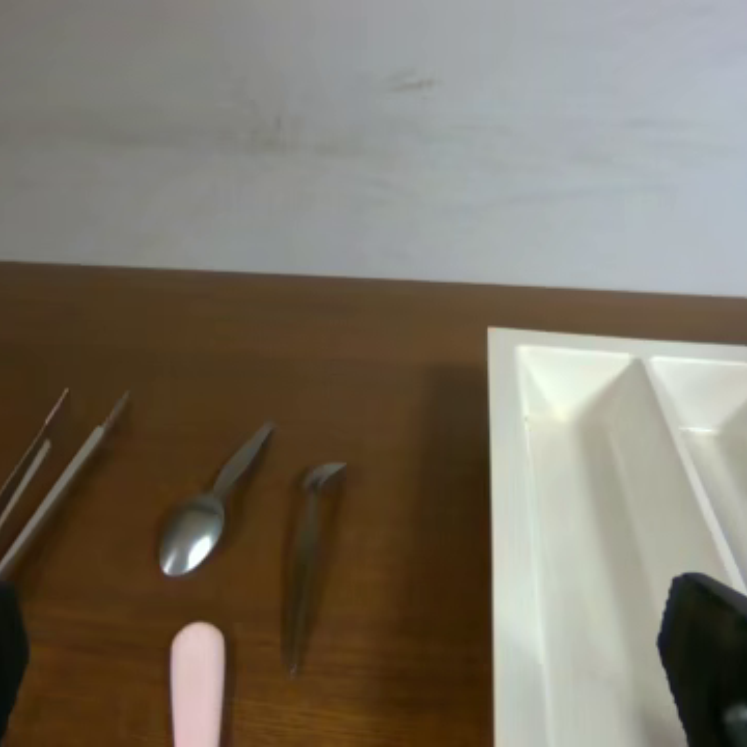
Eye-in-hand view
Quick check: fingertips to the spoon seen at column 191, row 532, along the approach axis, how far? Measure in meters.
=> approximately 0.196 m
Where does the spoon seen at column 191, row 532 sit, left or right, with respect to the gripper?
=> left
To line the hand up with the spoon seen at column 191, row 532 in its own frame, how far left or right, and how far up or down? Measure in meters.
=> 0.078 m to the left / 0.146 m down
